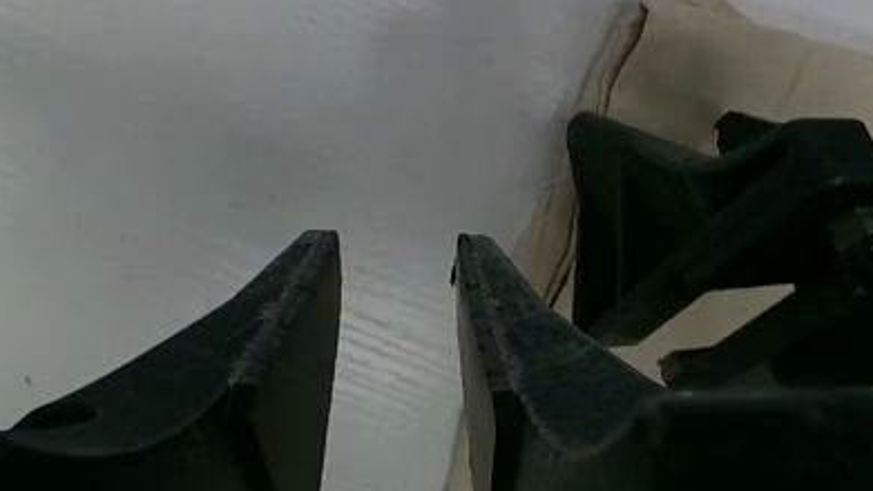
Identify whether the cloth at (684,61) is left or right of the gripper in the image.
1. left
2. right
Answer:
2
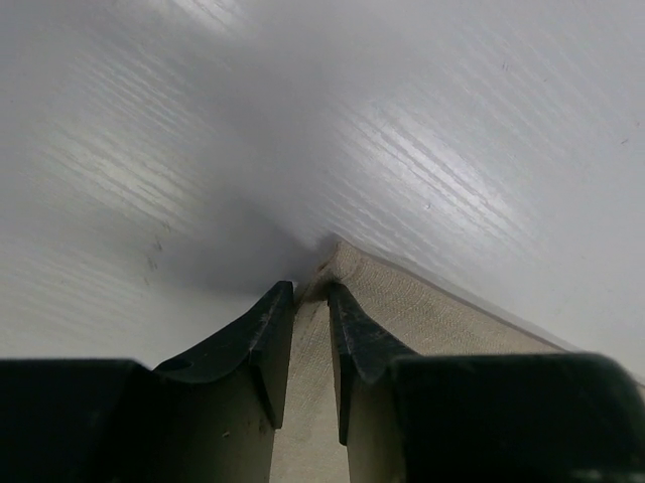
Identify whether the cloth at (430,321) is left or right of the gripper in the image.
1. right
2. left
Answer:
1
